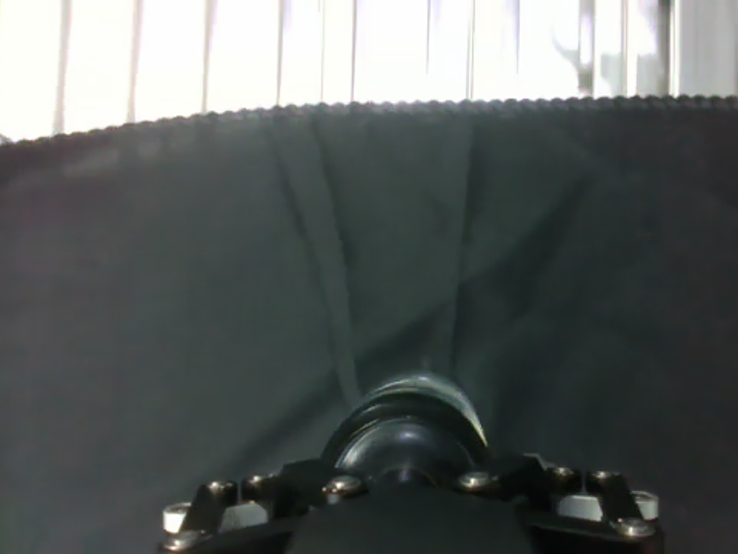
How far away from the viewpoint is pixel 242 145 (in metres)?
0.370

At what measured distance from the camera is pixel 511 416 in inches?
13.82

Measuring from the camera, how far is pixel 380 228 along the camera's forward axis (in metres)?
0.361

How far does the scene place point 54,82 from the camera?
38.4 cm

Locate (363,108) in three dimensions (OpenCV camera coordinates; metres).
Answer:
(-0.003, -0.088, 0.364)

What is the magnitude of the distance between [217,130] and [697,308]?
0.265m

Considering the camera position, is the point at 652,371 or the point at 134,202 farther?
the point at 134,202

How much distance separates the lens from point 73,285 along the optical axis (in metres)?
0.375

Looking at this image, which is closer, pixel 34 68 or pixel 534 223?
pixel 534 223

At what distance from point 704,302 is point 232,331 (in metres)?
0.243

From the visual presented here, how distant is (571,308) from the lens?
35.0 cm

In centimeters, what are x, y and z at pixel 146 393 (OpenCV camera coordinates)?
(-11.4, 6.0, 37.0)

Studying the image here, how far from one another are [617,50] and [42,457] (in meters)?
0.365

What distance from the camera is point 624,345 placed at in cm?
34.7

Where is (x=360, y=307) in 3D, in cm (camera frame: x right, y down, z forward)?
(-0.4, 1.6, 36.0)

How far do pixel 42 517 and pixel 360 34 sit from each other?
299mm

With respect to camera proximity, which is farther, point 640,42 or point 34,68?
point 34,68

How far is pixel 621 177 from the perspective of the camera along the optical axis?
350mm

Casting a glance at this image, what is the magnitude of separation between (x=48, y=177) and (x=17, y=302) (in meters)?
0.067

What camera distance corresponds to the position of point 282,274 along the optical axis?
365 millimetres

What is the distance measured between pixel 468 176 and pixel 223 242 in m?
0.132
